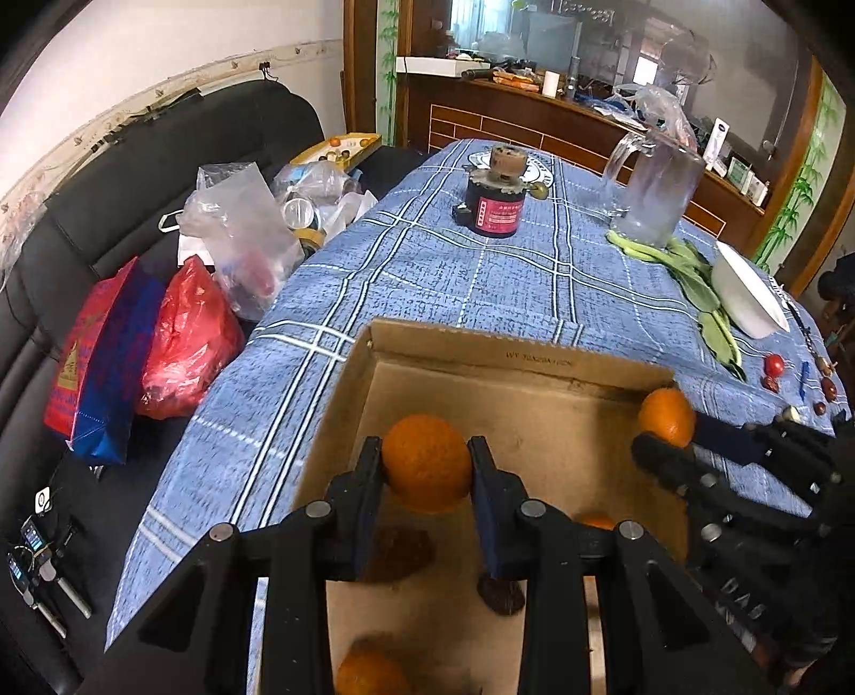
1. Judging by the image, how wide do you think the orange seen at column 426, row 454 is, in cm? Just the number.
2.8
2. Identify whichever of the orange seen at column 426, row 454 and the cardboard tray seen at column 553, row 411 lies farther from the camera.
cardboard tray
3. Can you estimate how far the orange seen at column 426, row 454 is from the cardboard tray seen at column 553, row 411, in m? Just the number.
0.123
